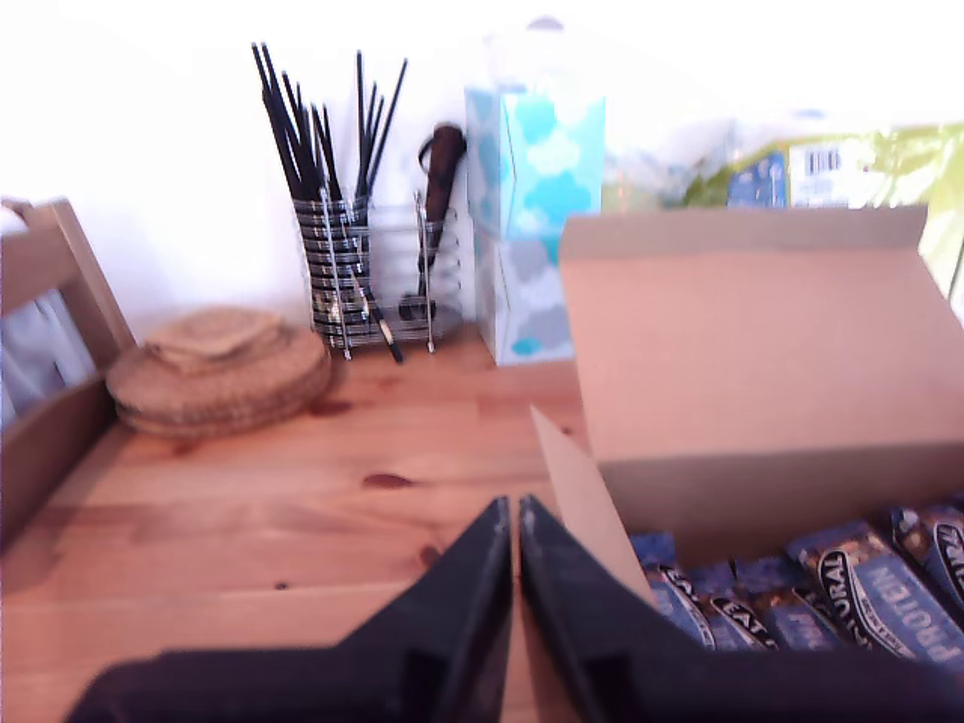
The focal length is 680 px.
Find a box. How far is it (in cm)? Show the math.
Location: (536, 143)
Endpoints: (535, 92), (535, 238)
Apparent size = 238 - 92 = 146 px
Physical size ≈ 11.9 cm
Distance from the camera = focal length · physical size / apparent size = 680 · 11.9 / 146 = 55.4 cm
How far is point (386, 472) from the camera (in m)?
0.469
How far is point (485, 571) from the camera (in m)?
0.099
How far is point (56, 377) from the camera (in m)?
0.521
